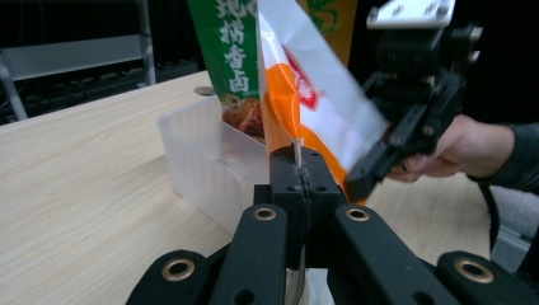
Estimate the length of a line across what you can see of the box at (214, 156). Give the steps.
Real size ≈ 10.2 cm
Edges: (178, 192), (240, 131)
Size in pixels = sqrt((240 - 178)^2 + (192 - 131)^2) = 87 px
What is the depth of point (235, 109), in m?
0.330
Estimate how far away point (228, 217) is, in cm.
27.3
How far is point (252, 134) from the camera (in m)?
0.337
